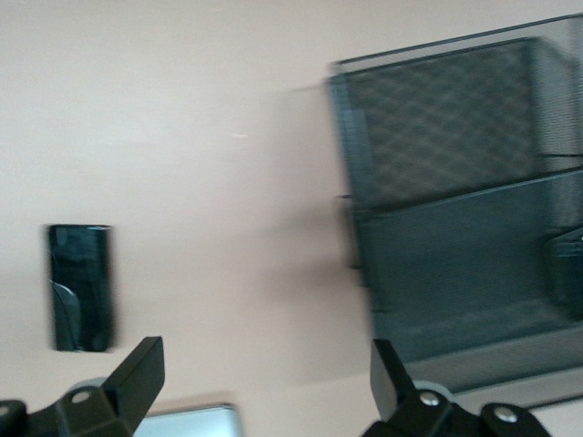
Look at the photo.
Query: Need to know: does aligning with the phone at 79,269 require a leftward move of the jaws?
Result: Yes.
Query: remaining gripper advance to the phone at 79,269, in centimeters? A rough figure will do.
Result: 25 cm.
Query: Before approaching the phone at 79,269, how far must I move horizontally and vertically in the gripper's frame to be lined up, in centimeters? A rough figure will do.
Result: Left: 24 cm / down: 3 cm.
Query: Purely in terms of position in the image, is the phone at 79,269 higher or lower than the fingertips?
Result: Higher.
